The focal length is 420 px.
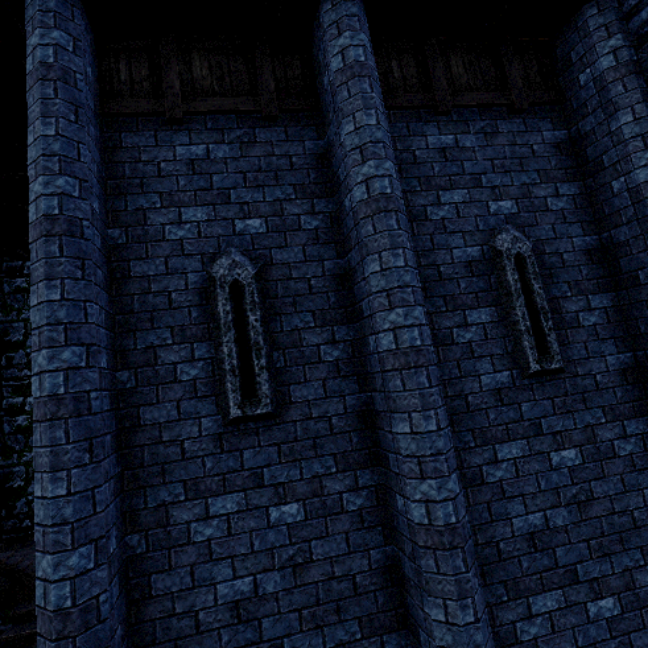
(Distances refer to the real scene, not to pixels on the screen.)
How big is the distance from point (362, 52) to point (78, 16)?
114 inches

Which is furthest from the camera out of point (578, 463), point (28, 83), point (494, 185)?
point (494, 185)

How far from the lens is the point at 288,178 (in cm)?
480

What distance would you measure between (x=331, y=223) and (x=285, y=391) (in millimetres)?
1963

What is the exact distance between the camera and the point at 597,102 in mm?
5365

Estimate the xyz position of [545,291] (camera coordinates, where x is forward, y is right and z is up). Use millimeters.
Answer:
(5324, 2674, 424)

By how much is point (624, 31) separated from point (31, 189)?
6.88m

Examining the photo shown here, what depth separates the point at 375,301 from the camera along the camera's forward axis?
4.09 meters

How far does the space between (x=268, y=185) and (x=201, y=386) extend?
2.35 m

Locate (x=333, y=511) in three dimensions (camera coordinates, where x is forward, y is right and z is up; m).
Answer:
(4.37, 0.08, -1.85)

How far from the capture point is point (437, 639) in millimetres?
3757

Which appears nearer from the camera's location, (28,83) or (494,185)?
(28,83)

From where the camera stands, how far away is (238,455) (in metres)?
4.24

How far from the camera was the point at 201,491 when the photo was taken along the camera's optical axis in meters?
4.11

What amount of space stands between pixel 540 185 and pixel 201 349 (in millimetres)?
4710

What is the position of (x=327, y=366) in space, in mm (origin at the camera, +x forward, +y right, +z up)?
(4577, 32, -436)

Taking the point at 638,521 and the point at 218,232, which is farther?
the point at 638,521

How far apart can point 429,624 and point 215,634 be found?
6.23 ft

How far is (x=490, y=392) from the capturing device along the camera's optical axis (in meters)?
4.95

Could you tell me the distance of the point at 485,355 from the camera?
5.01m

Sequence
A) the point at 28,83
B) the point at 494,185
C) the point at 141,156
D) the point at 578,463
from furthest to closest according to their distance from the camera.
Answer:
the point at 494,185 → the point at 578,463 → the point at 141,156 → the point at 28,83

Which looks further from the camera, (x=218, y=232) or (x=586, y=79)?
(x=586, y=79)

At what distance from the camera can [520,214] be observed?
5420 millimetres
